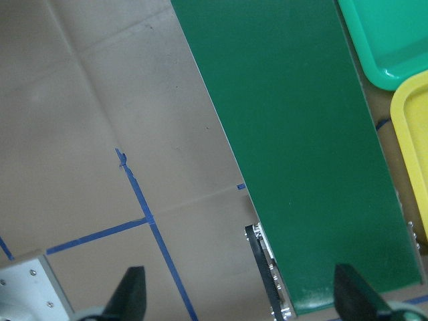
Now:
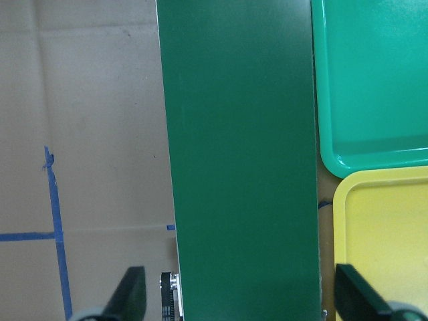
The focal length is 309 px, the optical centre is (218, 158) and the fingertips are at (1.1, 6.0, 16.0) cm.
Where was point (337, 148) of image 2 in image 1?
[380, 61]
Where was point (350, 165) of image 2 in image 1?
[399, 74]
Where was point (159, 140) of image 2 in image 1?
[207, 112]
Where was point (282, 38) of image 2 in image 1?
out of view
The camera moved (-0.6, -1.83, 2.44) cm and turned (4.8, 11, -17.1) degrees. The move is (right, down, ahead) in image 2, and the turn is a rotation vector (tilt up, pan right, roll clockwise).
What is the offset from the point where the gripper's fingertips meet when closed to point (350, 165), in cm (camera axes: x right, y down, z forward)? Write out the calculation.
In image 1: (399, 74)
Lens distortion: small
With the camera's turn undone = (399, 74) rotated by (-4.8, -11, 17.1) degrees = (337, 150)
Parallax in y = 150 - 165 = -15 px
Pixels from centre = 150 - 158 = -8 px
Depth = (focal length * move down - pixels from centre * move ahead) / parallax = (309 * (-1.83) - (-8) * 2.44) / (-15) = (-565.47 - (-19.52)) / (-15) = -545.95 / (-15) = 36.4 cm
Right of the camera = (x - centre x) * depth / focal length = (350 - 218) * 36.4 / 309 = 15.5 cm
Down from the camera = (y - centre y) * depth / focal length = (165 - 158) * 36.4 / 309 = 0.8 cm
Offset = (right, down, depth) - fingertips = (15.5, 0.8, 36.4) - (1.1, 6.0, 16.0) = (14.4, -5.2, 20.4) cm
If I closed now, would that point be between the fingertips? no
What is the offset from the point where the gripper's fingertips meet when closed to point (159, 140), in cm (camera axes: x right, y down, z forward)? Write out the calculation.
In image 1: (207, 112)
Lens distortion: small
With the camera's turn undone = (207, 112) rotated by (-4.8, -11, 17.1) degrees = (158, 127)
Parallax in y = 127 - 140 = -13 px
Pixels from centre = 127 - 158 = -31 px
Depth = (focal length * move down - pixels from centre * move ahead) / parallax = (309 * (-1.83) - (-31) * 2.44) / (-13) = (-565.47 - (-75.64)) / (-13) = -489.83 / (-13) = 37.7 cm
Right of the camera = (x - centre x) * depth / focal length = (159 - 218) * 37.7 / 309 = -7.2 cm
Down from the camera = (y - centre y) * depth / focal length = (140 - 158) * 37.7 / 309 = -2.2 cm
Offset = (right, down, depth) - fingertips = (-7.2, -2.2, 37.7) - (1.1, 6.0, 16.0) = (-8.3, -8.2, 21.7) cm
If I closed now, would that point be between the fingertips? no
